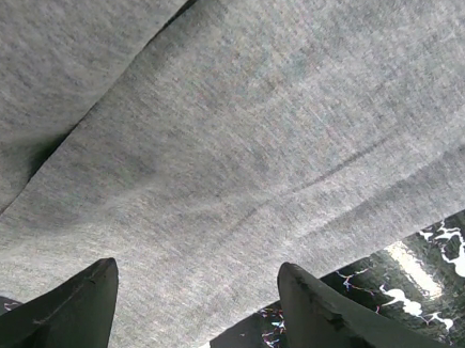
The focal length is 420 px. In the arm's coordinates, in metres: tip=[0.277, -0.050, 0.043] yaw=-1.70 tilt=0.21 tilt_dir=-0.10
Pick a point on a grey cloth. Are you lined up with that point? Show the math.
Grey cloth: at (331, 105)
Spot straight below the gripper: (199, 218)
Offset right in the image: about 0.045 m
Offset up in the image: about 0.050 m
Image right, in the arm's axes = (cos(yaw), sin(yaw)) = (cos(-1.70), sin(-1.70)) = (-0.129, -0.992)
Image up, in the arm's axes = (-sin(yaw), cos(yaw)) = (0.992, -0.129)
Move = offset right * image right + offset up * image up = 0.045 * (-0.129, -0.992) + 0.050 * (0.992, -0.129) = (0.044, -0.051) m
Goal = tip + move = (0.277, -0.050) + (0.044, -0.051) = (0.321, -0.101) m
Length of the move = sqrt(0.044^2 + (-0.051)^2) = 0.067 m
Lined up (within 0.02 m)? 0.067 >= 0.02, so no
